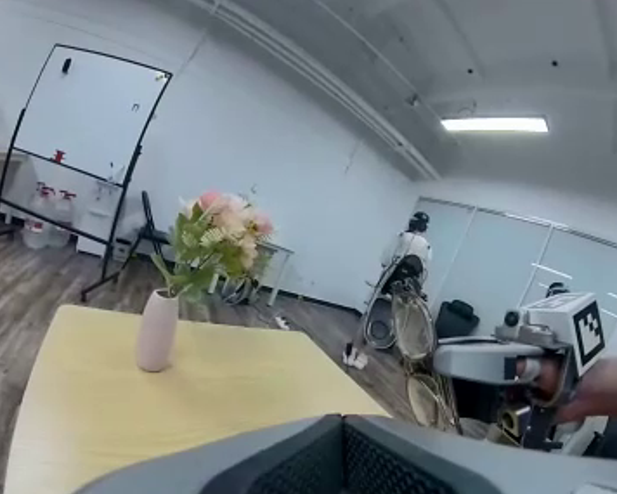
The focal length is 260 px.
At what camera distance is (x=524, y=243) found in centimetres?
268.5

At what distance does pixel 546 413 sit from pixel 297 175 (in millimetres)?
3622

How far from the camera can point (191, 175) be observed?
9.766 ft

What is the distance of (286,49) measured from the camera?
8.700 feet

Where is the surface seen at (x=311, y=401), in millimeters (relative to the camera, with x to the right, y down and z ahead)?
(0, 293, 445)

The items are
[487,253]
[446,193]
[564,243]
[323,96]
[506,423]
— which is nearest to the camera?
[506,423]

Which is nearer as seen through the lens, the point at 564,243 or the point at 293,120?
the point at 564,243

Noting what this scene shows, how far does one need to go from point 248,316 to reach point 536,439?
2681 mm

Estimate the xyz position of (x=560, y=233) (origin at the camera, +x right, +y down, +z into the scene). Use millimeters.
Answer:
(3019, -287, 2363)

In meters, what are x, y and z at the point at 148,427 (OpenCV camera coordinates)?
(-0.212, 0.219, 0.262)

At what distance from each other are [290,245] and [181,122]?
6.756 ft

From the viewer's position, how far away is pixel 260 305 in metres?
3.077

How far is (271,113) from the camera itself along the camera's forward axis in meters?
3.275

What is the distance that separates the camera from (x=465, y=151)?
3.841 meters

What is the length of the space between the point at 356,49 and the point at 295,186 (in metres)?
2.080

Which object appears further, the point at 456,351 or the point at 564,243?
the point at 564,243

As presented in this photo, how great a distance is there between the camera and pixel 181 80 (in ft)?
8.898

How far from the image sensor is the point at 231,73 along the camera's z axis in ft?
9.690

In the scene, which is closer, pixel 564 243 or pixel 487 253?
pixel 564 243

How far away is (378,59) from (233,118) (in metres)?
2.183

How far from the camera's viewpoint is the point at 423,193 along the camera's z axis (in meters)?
4.253

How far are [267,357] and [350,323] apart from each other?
350.9cm

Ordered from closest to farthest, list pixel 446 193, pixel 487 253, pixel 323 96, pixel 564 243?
pixel 564 243 < pixel 487 253 < pixel 323 96 < pixel 446 193
